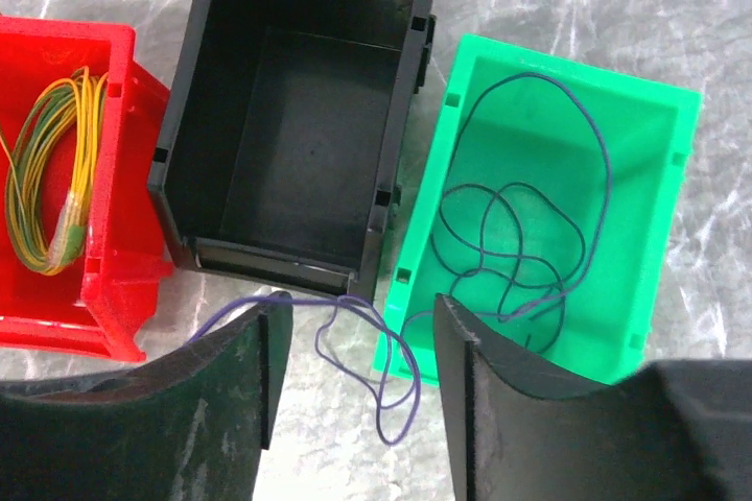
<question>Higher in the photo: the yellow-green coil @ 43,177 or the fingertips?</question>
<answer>the yellow-green coil @ 43,177</answer>
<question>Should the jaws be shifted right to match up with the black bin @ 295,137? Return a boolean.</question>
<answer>false</answer>
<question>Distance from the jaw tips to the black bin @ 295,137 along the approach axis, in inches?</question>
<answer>about 6.5 in</answer>
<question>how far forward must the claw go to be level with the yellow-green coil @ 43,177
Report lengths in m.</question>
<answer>about 0.146 m</answer>
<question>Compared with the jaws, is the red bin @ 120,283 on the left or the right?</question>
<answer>left</answer>
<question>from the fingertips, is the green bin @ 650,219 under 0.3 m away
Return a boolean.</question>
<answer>true</answer>
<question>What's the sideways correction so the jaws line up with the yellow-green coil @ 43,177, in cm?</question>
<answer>21.9 cm left</answer>
